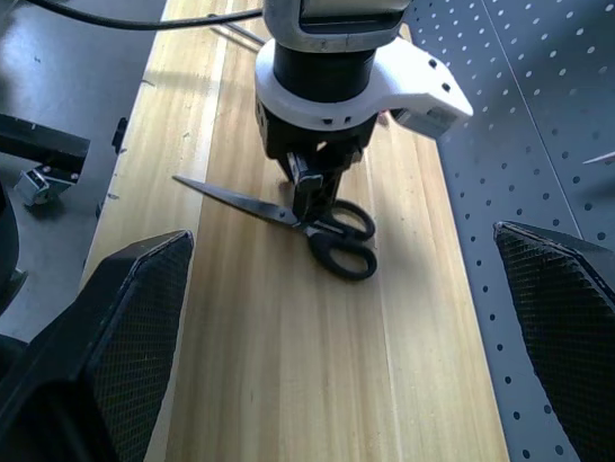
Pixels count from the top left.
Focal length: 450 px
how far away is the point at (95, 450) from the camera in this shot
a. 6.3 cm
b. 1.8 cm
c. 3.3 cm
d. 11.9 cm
a
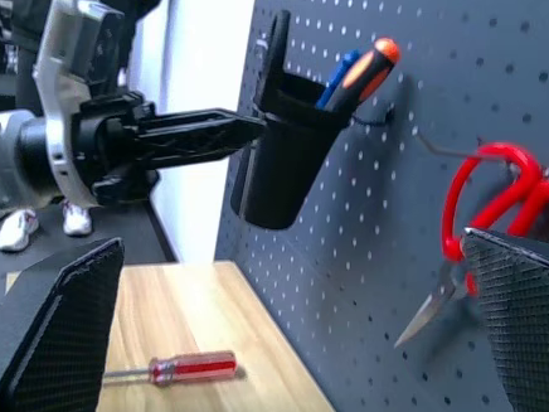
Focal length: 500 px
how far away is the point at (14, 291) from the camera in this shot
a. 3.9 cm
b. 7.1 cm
b
